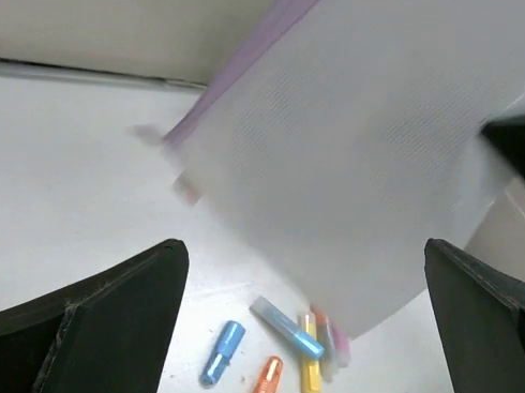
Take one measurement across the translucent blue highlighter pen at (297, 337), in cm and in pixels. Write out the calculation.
Physical size ~ 12.0 cm
Opposite edges: (255, 301), (321, 357)
Size in the image = sqrt((321 - 255)**2 + (357 - 301)**2) = 87 px
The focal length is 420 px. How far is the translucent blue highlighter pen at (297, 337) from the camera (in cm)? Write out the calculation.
Depth = focal length * physical size / size in the image = 420 * 12.0 / 87 = 57.9 cm
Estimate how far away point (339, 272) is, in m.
0.348
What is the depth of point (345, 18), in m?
0.283
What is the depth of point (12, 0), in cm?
55.7
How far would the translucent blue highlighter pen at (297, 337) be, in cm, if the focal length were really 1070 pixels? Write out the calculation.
Depth = focal length * physical size / size in the image = 1070 * 12.0 / 87 = 147.6 cm
